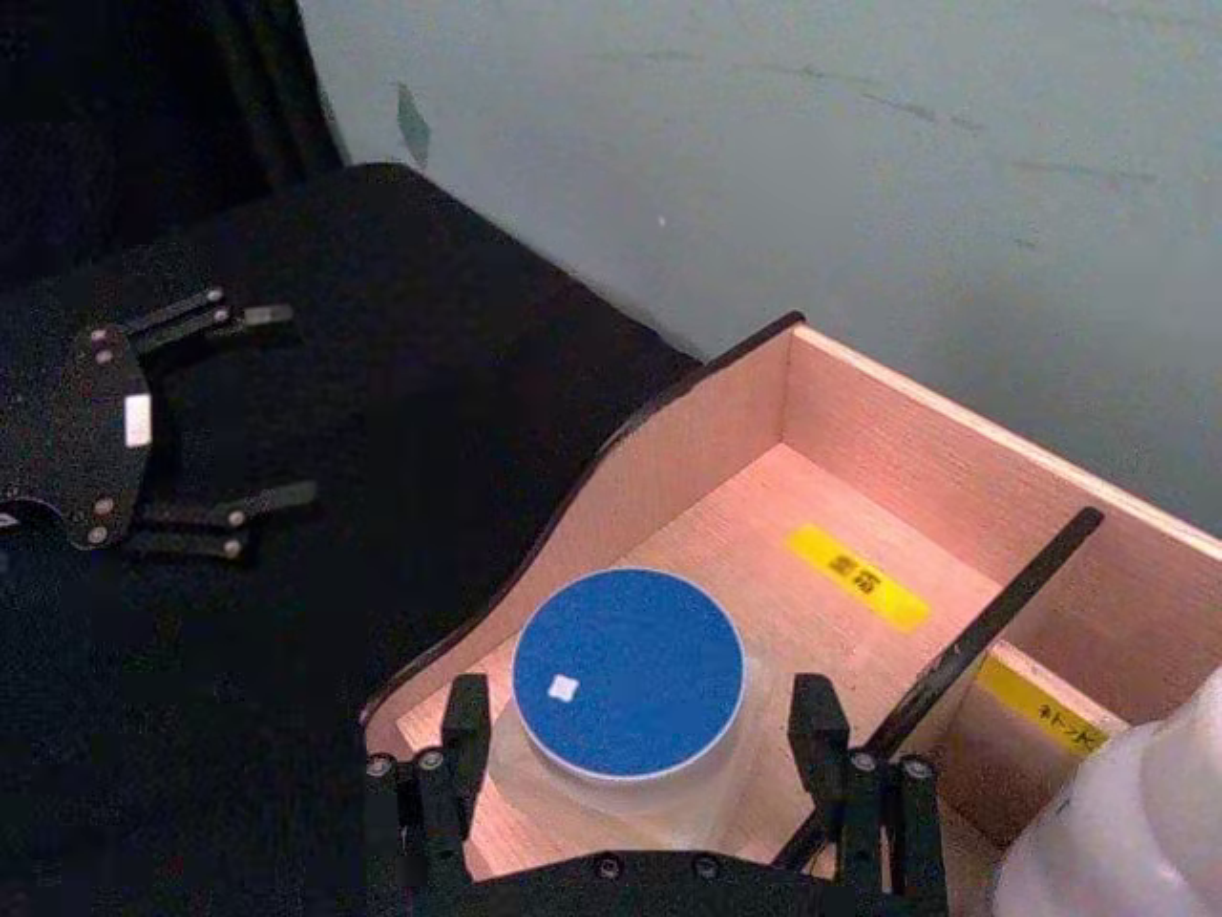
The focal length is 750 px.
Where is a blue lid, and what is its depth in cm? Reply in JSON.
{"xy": [629, 673], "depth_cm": 16.7}
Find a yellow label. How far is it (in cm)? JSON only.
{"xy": [858, 575], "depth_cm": 24.6}
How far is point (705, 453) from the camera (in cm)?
26.0
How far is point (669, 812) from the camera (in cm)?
15.9
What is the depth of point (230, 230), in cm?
65.5
